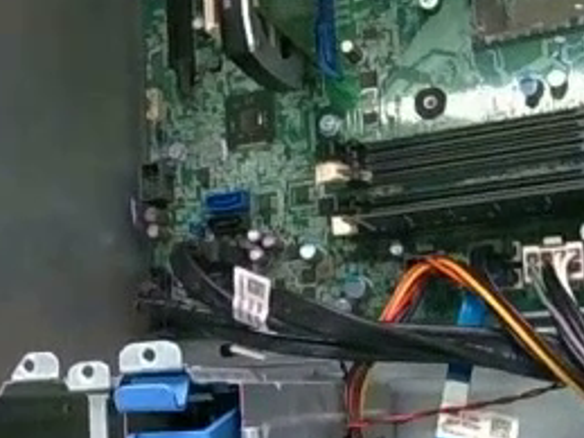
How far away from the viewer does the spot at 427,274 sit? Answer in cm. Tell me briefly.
The camera sees the spot at 427,274 at a depth of 31 cm.

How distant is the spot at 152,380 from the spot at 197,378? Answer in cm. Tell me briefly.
A string stretched from the spot at 197,378 to the spot at 152,380 would measure 1 cm.

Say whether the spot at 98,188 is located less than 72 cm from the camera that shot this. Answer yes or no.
Yes

